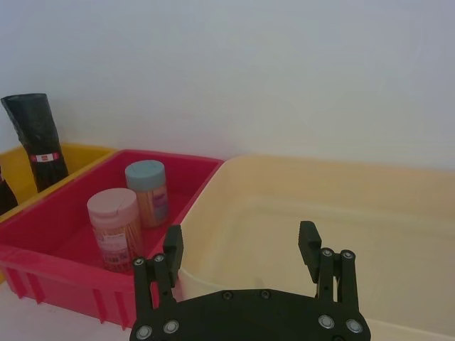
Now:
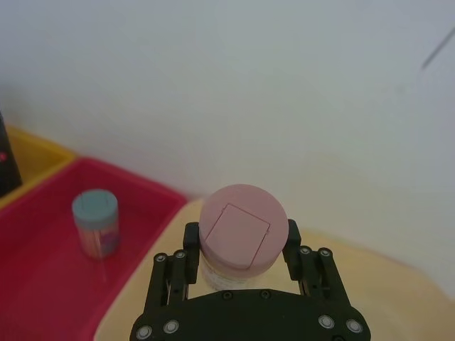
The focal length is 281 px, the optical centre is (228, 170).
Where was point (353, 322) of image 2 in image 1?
on the gripper
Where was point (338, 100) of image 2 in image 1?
[338, 18]
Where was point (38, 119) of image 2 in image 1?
[80, 129]
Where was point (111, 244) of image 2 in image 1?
[163, 210]
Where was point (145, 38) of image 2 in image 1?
[167, 20]
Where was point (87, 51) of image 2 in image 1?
[119, 49]
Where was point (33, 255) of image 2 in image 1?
[93, 232]
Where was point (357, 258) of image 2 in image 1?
[400, 177]
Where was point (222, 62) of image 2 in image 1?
[234, 19]
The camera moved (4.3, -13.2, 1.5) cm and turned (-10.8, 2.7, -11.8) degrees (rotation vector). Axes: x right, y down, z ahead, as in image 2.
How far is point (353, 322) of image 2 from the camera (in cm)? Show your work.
In image 1: it moves with the camera, so can't triangulate
Depth ≈ 9.8 cm
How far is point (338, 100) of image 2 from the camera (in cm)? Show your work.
In image 1: (338, 18)
Lens distortion: small
With the camera's turn undone = (338, 18) rotated by (10.8, -2.7, 11.8) degrees = (373, -26)
Disparity in y = -26 − 100 = -126 px
Pixels from centre = -26 − 170 = -196 px
Depth = (focal length × move down − pixels from centre × move ahead) ÷ disparity = (281 × (-13.2) − (-196) × 1.5) ÷ (-126) = (-3709.2 − (-294)) ÷ (-126) = -3415.2 ÷ (-126) = 27.1 cm
